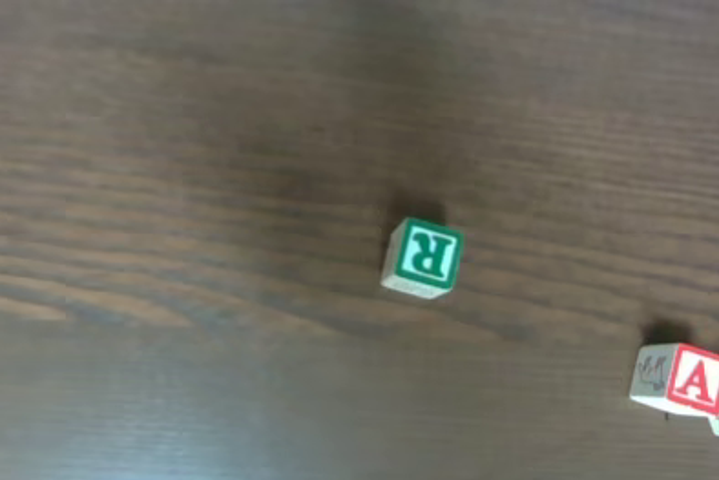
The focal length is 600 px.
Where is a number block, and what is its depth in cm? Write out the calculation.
Location: (683, 373)
Endpoints: (672, 413), (688, 345)
Size in the image = √((688 - 672)² + (413 - 345)²) = 70 px
Physical size ≈ 3.5 cm
Distance from the camera = focal length × physical size / size in the image = 600 × 3.5 / 70 = 30.0 cm
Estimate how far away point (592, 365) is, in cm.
31.7
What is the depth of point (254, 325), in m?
0.304
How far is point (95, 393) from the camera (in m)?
0.295
